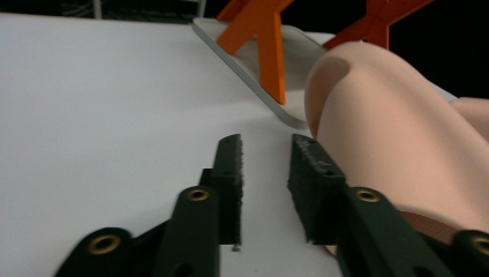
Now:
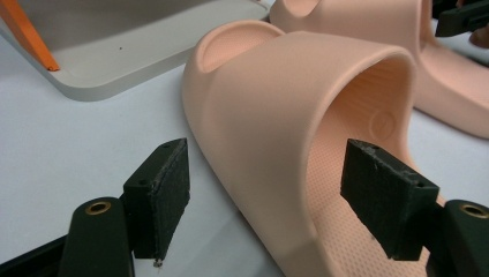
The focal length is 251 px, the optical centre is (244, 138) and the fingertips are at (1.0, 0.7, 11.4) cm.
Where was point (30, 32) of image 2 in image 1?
[282, 81]
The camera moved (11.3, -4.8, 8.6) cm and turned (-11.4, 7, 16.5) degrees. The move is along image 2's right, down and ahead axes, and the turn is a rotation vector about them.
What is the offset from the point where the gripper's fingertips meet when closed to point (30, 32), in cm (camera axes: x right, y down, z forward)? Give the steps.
Same point in image 1: (282, 81)
Lens distortion: small
With the camera's turn undone = (282, 81) rotated by (11.4, -7, -16.5) degrees = (227, 22)
Parallax in x = 227 - 30 = 197 px
Pixels from centre = 227 - 244 = -17 px
Depth = (focal length * move right - pixels from centre * move ahead) / parallax = (251 * 11.3 - (-17) * 8.6) / 197 = (2836.3 - (-146.2)) / 197 = 2982.5 / 197 = 15.1 cm
Right of the camera ~ -13.0 cm
Down from the camera ~ -6.5 cm
From the fingertips = (right, down, depth) - fingertips = (-13.0, -6.5, 15.1) - (1.0, 0.7, 11.4) = (-14.0, -7.2, 3.7) cm
Between the fingers? no
